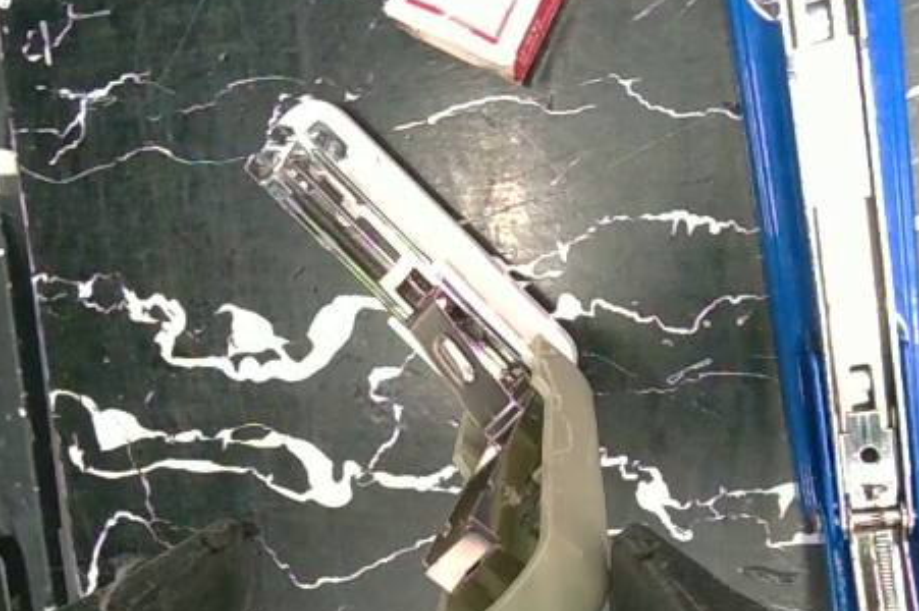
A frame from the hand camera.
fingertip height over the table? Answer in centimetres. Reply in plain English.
The tips are 10.5 cm up.
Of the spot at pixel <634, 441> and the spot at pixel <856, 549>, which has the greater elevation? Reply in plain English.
It's the spot at pixel <856, 549>.
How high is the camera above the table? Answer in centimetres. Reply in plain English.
It's 23.8 cm up.
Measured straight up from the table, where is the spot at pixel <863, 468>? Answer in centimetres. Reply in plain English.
Its height is 2.6 cm.
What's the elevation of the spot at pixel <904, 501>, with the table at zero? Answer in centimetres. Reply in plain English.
It's 2.6 cm up.
